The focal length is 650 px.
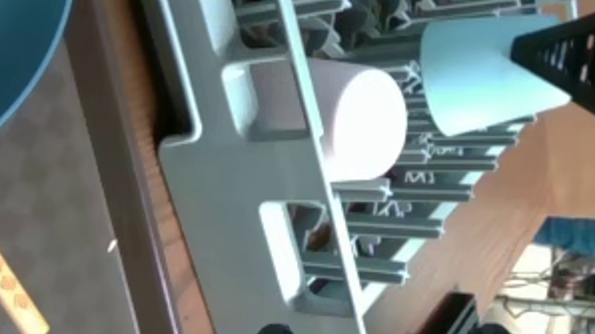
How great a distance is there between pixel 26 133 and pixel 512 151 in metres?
0.614

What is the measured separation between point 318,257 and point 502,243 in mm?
476

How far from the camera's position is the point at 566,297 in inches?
121.61

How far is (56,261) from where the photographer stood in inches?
12.05

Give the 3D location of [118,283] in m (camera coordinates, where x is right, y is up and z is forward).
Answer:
(-0.085, -0.056, 0.332)

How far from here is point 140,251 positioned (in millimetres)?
330

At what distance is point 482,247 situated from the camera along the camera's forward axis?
2.297 ft

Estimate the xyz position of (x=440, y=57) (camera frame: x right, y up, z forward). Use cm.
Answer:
(9.0, 6.9, 39.7)

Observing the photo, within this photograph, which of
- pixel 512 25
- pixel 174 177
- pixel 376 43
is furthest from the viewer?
pixel 376 43

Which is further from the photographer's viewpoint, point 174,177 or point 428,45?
point 428,45

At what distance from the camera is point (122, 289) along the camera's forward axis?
33.4 cm

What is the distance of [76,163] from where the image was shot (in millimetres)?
312

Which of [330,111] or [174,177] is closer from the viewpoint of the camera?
[330,111]

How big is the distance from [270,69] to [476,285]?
470mm

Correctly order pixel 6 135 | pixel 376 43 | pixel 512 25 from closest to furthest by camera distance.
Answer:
pixel 6 135 < pixel 512 25 < pixel 376 43

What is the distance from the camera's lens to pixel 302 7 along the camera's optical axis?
335 mm

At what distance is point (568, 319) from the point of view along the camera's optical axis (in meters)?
3.016

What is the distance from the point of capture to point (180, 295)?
14.40 inches

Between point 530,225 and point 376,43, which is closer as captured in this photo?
point 376,43

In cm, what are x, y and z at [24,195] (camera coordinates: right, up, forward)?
(-11.5, -1.1, 29.4)

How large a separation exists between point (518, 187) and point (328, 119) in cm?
55.6

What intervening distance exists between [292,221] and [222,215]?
36 mm

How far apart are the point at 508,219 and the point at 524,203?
2.19 inches
